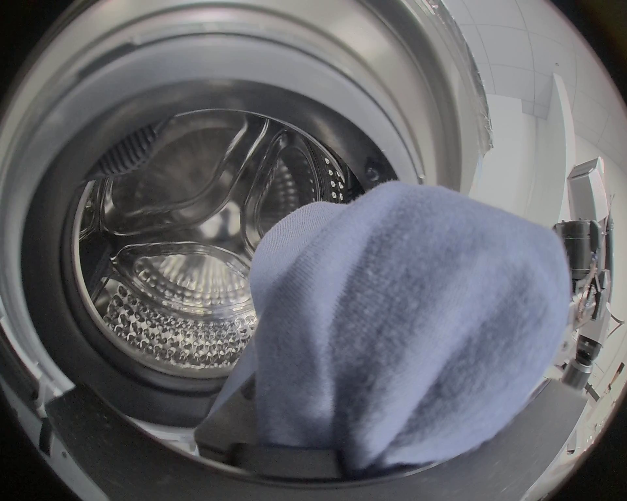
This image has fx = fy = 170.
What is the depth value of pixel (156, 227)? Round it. 25 cm.
